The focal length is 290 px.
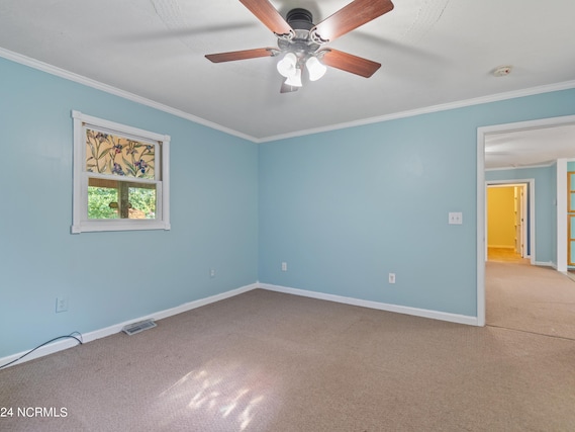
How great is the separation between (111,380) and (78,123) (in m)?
2.16

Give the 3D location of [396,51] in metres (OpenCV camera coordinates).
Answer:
(0.82, -1.23, 2.11)

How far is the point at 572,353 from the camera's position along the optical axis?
2.31 m

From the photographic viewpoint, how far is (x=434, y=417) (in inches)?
64.2

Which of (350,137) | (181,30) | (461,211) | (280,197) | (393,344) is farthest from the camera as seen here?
(280,197)

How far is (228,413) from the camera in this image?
173 centimetres

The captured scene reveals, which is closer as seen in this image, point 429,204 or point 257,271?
point 429,204

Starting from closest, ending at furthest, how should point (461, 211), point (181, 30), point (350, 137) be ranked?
point (181, 30), point (461, 211), point (350, 137)

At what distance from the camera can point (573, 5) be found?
1.59 m

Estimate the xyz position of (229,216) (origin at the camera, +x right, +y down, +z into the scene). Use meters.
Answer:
(-0.82, 0.00, 4.20)

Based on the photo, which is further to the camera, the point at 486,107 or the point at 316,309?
the point at 316,309

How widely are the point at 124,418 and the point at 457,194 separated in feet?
11.3

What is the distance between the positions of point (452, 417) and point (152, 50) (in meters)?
3.17

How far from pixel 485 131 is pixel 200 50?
9.34 feet

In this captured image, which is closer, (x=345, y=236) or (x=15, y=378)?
(x=15, y=378)

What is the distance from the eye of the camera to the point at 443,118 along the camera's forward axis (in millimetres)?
3151

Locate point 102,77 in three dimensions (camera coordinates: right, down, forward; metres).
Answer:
(-1.66, -1.25, 2.66)

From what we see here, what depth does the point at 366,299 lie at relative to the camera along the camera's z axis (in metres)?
3.66

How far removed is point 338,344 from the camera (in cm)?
259

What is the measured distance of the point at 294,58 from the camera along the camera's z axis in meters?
1.72

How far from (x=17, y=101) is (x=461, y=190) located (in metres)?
4.14

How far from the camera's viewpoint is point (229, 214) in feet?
13.8

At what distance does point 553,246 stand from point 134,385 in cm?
823
